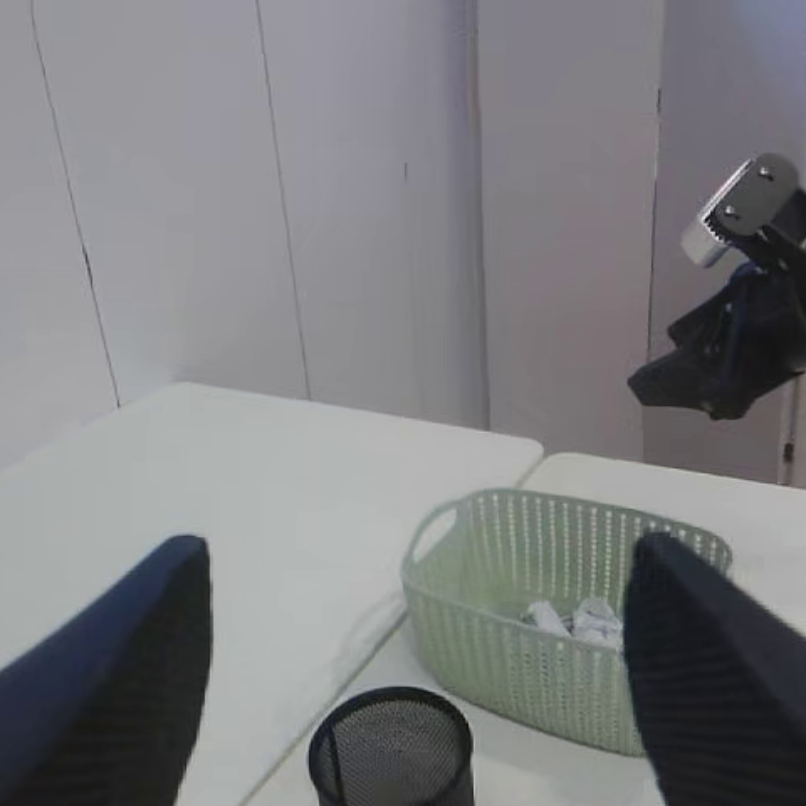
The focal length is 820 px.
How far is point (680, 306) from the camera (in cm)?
183.3
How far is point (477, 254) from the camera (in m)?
2.018
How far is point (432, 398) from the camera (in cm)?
192.8
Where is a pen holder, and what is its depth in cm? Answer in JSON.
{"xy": [390, 756], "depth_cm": 46.3}
